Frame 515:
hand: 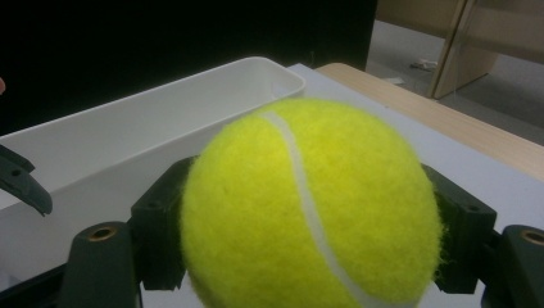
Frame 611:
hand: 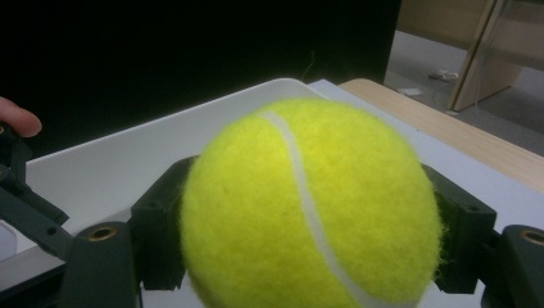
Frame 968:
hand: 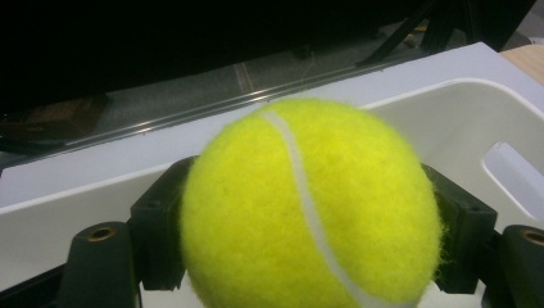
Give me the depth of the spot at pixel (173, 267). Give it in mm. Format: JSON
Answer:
{"result_mm": 70}
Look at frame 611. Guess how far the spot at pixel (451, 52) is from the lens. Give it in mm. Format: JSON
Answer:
{"result_mm": 2226}
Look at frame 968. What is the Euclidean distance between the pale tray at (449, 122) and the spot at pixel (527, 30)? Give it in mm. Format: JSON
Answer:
{"result_mm": 1866}
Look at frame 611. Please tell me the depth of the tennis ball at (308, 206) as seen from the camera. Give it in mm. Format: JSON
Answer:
{"result_mm": 50}
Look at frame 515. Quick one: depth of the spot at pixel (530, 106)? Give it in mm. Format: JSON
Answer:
{"result_mm": 1530}
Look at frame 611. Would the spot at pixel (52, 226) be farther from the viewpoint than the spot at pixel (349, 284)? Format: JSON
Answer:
{"result": true}
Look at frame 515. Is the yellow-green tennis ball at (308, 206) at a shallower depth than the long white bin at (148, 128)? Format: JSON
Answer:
{"result": true}
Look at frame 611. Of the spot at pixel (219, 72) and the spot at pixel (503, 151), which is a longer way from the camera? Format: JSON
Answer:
{"result": "spot at pixel (219, 72)"}
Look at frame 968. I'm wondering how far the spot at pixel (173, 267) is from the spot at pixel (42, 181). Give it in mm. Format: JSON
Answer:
{"result_mm": 242}
